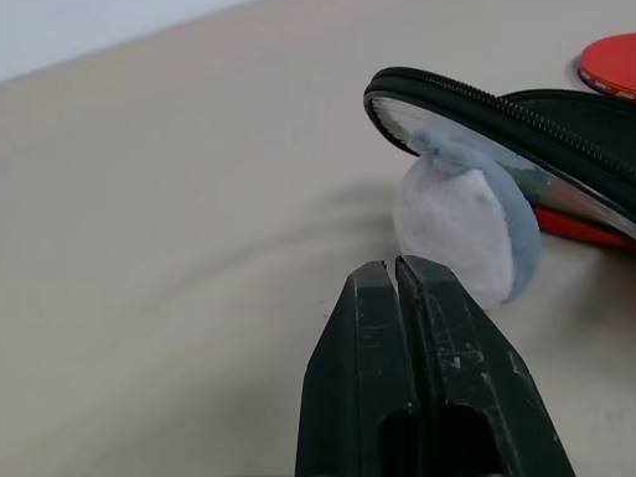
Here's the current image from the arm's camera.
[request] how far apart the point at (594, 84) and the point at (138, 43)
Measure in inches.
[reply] 16.3 inches
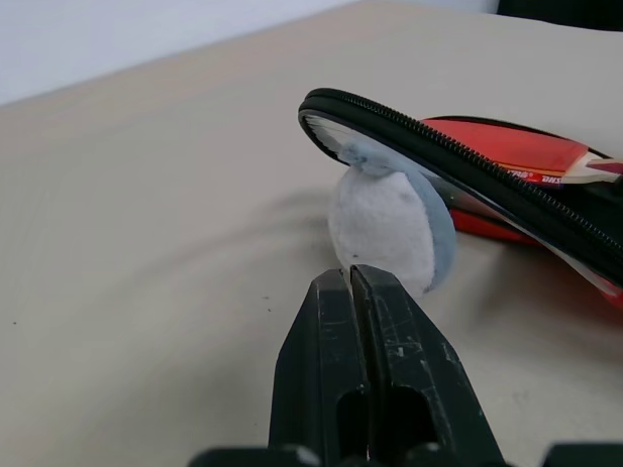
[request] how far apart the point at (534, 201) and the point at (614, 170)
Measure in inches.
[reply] 4.2 inches
